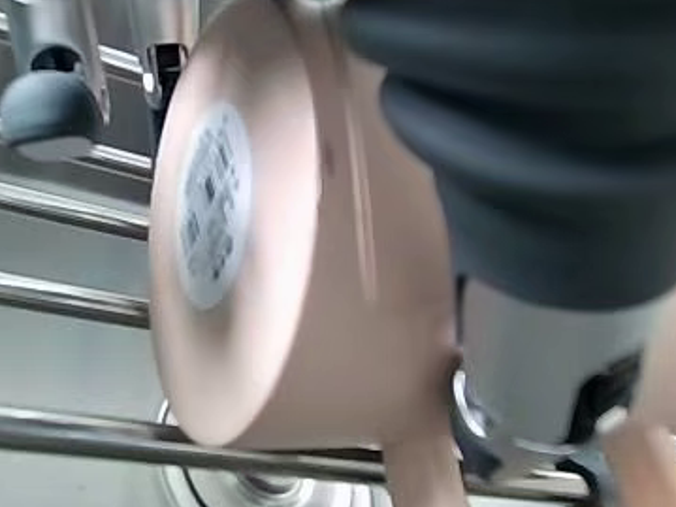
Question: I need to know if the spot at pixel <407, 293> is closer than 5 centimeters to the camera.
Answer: No

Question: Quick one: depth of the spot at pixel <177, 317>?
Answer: 10 centimeters

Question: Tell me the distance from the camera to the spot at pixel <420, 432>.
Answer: 10 centimeters

